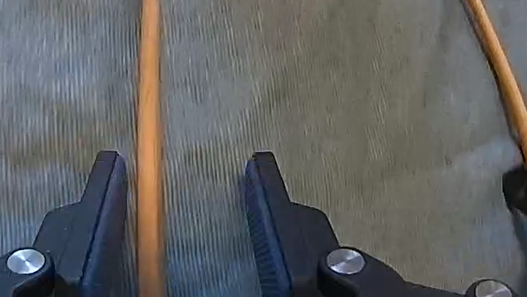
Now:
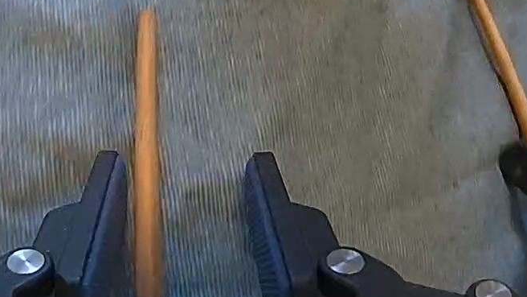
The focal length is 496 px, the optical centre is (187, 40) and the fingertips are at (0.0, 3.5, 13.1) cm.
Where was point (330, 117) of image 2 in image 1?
[325, 87]
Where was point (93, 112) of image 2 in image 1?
[96, 74]
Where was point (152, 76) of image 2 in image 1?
[155, 48]
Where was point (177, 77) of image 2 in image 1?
[178, 44]
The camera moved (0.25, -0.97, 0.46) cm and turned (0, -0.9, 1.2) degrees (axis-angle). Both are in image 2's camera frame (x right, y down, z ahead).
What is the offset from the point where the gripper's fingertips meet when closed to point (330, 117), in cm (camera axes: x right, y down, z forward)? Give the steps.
Match in image 1: (325, 87)
Lens distortion: small
With the camera's turn undone = (325, 87) rotated by (0, 0.9, -1.2) degrees = (334, 84)
Disparity in y = 84 - 117 = -33 px
Pixels from centre = 84 - 40 = 44 px
Depth = (focal length × move down - pixels from centre × move ahead) / disparity = (496 × (-0.97) - 44 × 0.46) / (-33) = (-481.12 - 20.24) / (-33) = -501.36 / (-33) = 15.2 cm
Right of the camera ≈ 4.6 cm
Down from the camera ≈ 2.5 cm
Offset = (right, down, depth) - fingertips = (4.6, 2.5, 15.2) - (0.0, 3.5, 13.1) = (4.6, -1.0, 2.1) cm
Between the fingers? no
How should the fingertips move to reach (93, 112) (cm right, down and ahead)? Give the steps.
Match in image 1: (96, 74)
Lens distortion: small
With the camera's turn undone = (96, 74) rotated by (0, 0.9, -1.2) degrees = (105, 76)
Disparity in y = 76 - 112 = -36 px
Pixels from centre = 76 - 40 = 36 px
Depth = (focal length × move down - pixels from centre × move ahead) / disparity = (496 × (-0.97) - 36 × 0.46) / (-36) = (-481.12 - 16.56) / (-36) = -497.68 / (-36) = 13.8 cm
Right of the camera = (x - centre x) × depth / focal length = (93 - 187) × 13.8 / 496 = -2.6 cm
Down from the camera = (y - centre y) × depth / focal length = (112 - 40) × 13.8 / 496 = 2.0 cm
Offset = (right, down, depth) - fingertips = (-2.6, 2.0, 13.8) - (0.0, 3.5, 13.1) = (-2.6, -1.5, 0.7) cm
Between the fingers? maybe
